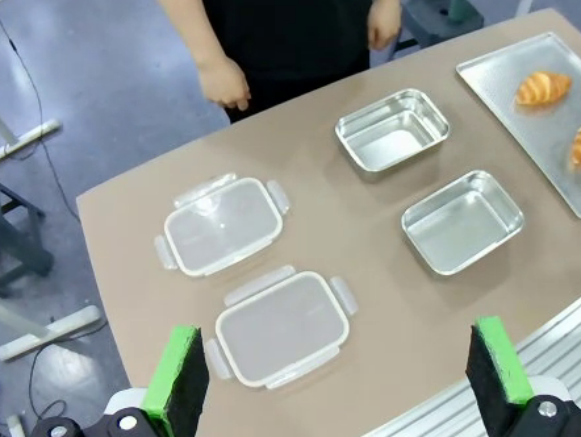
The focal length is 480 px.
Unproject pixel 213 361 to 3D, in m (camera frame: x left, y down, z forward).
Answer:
(0.120, 0.217, 0.703)

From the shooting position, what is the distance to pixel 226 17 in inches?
32.70

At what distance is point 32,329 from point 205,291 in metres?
1.175

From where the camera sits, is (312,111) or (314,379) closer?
(314,379)

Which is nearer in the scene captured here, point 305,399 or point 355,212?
point 305,399

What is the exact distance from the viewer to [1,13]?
2.672 metres

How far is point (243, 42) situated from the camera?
0.885 meters

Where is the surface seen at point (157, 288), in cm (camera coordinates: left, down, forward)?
(22.1, 11.6, 76.5)

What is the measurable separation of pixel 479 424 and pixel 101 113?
205.7 centimetres

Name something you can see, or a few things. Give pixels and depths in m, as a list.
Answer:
- table [359, 215]: 0.793 m

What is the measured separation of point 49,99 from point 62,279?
101.5cm

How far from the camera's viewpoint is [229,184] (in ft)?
2.746

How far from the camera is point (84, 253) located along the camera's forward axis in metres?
1.835

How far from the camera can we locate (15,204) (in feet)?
5.783

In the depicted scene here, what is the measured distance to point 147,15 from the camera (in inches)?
96.23

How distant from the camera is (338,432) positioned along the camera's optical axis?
2.106ft

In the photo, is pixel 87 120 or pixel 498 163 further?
pixel 87 120

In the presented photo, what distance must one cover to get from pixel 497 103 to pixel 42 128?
2039mm
